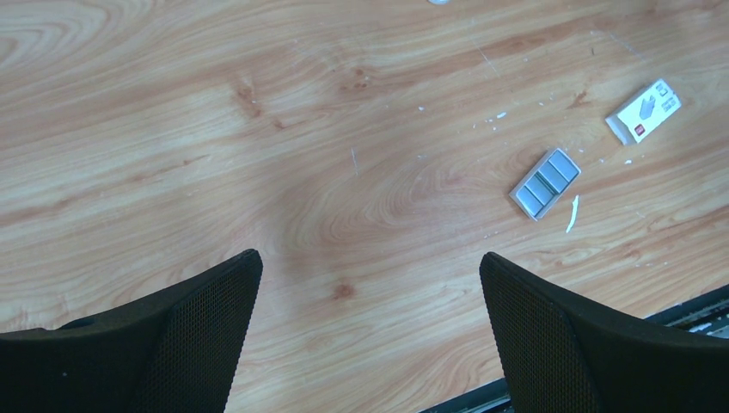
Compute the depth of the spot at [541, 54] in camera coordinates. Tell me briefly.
In camera coordinates, the spot at [541, 54] has a depth of 322 millimeters.
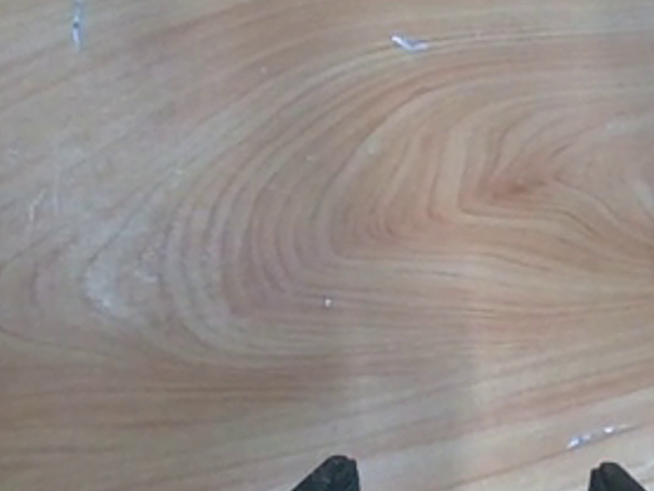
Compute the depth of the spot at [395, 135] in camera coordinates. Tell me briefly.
In camera coordinates, the spot at [395, 135] has a depth of 179 millimeters.
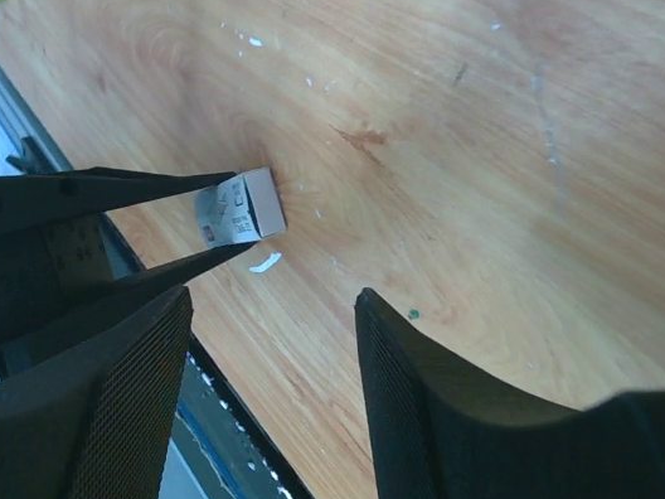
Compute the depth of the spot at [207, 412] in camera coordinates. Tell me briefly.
In camera coordinates, the spot at [207, 412] has a depth of 394 millimeters.
